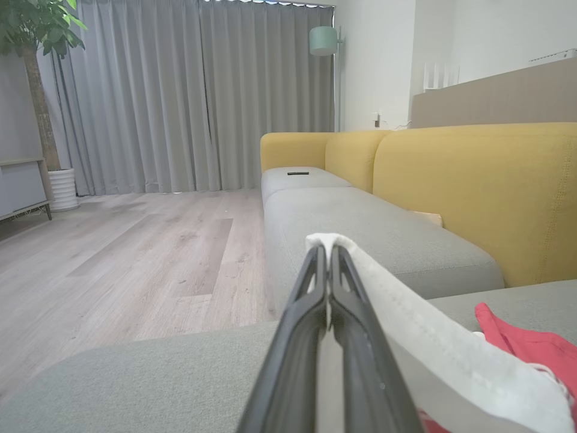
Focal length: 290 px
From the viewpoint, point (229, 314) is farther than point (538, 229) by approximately four hundred ninety-two millimetres.
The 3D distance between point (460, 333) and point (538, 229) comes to seven hundred fifty-two millimetres.
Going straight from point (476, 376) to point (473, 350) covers nine millimetres.
